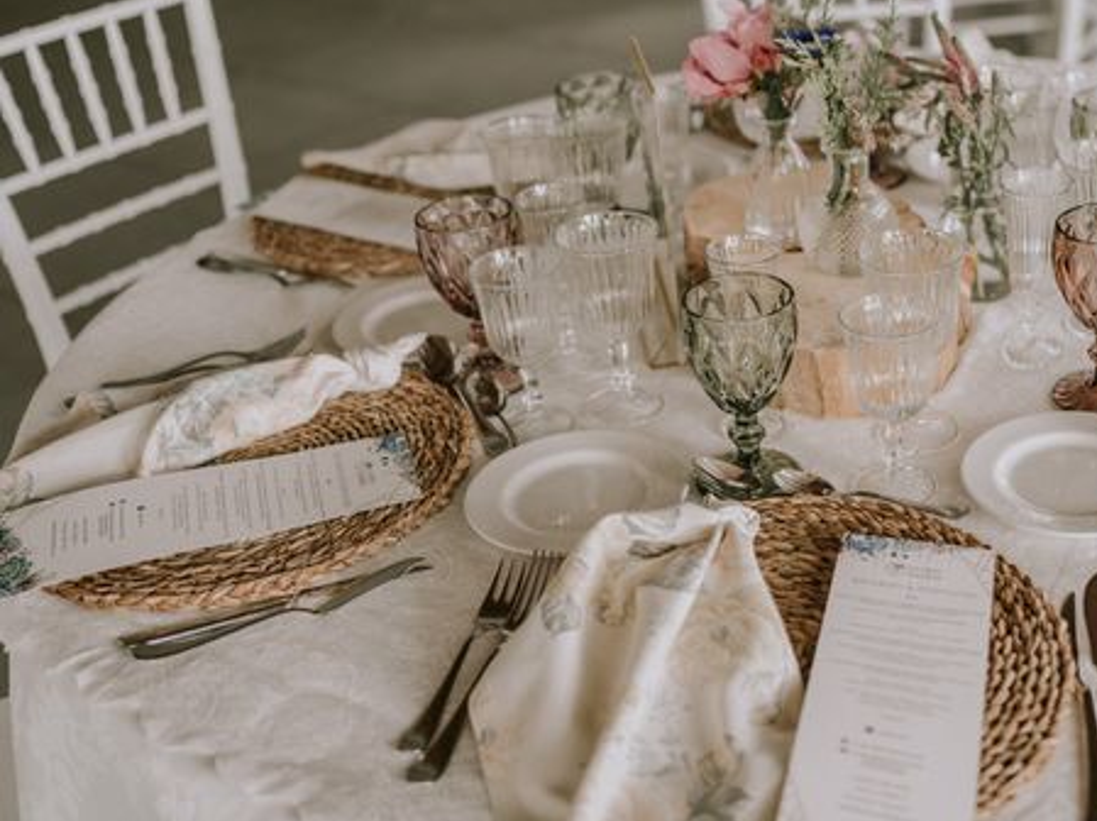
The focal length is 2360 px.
- What's your best estimate of how long the silver knife seen at [265, 612] is?
- Roughly 0.7ft.
- Report the depth value at the white dinner plate seen at [1076, 475].
- Roughly 5.8ft.
